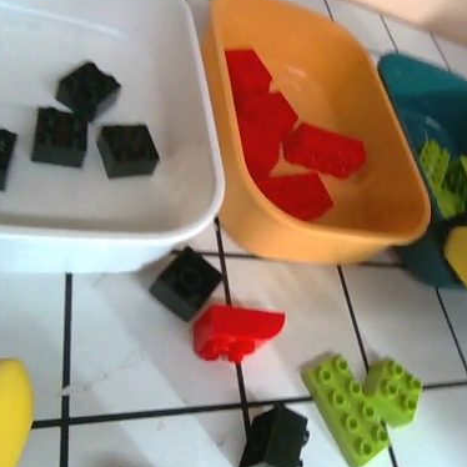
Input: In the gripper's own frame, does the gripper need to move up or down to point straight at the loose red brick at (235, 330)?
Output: Down.
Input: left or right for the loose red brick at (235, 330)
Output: Left.
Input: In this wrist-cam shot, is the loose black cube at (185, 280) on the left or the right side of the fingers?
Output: Left.
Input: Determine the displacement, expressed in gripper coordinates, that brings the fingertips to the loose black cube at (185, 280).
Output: Left 5.1 cm / down 10.0 cm / forward 17.5 cm.
